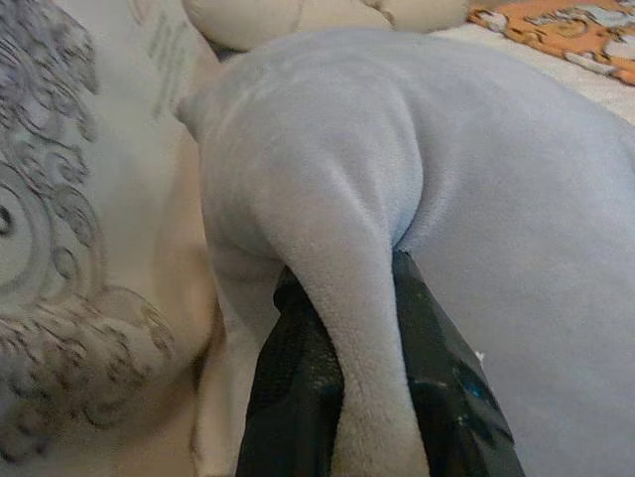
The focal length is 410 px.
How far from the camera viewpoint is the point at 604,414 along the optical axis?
86mm

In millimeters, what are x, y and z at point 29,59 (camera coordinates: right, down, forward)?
(-151, -95, 211)

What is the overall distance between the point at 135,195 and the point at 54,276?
129 millimetres

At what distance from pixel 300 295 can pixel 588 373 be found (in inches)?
2.77

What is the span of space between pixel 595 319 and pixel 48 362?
0.178 meters

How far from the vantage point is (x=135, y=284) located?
0.807 ft

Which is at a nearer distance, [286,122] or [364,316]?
[364,316]

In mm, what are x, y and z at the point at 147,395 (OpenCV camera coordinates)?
(-93, 83, 220)

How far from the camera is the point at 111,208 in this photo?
0.815ft

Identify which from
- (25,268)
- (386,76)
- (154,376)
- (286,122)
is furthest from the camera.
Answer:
(154,376)

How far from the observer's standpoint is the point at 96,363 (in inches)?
7.04

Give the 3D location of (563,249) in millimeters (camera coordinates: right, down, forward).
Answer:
(63, 2, 104)

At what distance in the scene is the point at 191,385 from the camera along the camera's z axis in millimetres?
294

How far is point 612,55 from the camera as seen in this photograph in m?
0.819

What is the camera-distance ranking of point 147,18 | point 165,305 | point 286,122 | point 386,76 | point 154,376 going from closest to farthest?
point 286,122, point 386,76, point 154,376, point 165,305, point 147,18

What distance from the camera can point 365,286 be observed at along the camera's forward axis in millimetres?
63

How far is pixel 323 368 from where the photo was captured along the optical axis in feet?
0.197

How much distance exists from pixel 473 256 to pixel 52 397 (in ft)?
0.512

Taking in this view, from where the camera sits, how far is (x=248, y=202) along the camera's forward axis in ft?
0.279

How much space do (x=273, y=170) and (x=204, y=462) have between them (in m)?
0.266

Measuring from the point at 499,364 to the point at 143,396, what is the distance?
0.192m

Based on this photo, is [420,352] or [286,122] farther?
[286,122]
